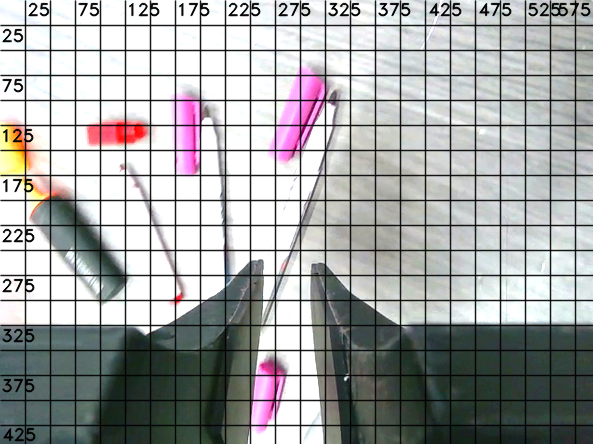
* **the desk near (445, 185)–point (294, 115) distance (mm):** 72
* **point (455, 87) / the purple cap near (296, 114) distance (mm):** 66
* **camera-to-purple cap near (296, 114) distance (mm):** 163
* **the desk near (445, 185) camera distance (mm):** 154
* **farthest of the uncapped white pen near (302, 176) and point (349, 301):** uncapped white pen near (302, 176)
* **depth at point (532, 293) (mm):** 149
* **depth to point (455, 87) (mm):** 147
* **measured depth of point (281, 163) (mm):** 179
